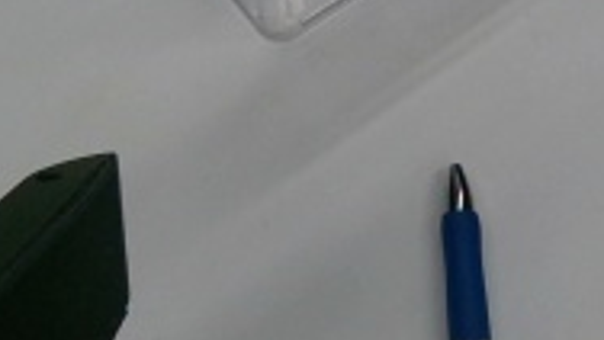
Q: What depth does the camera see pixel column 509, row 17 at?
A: 9 in
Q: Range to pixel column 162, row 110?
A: 9 in
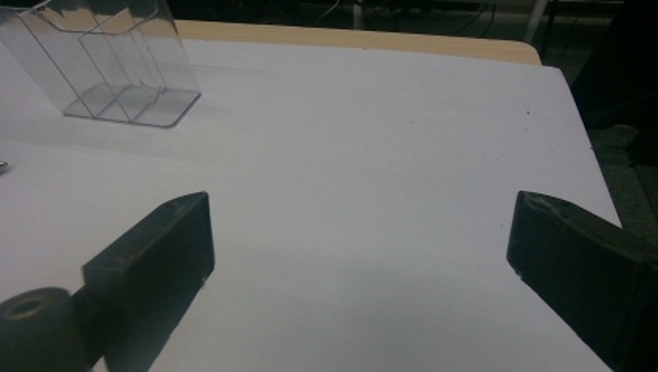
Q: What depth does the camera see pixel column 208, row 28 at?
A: 19 in
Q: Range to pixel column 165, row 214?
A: 3 in
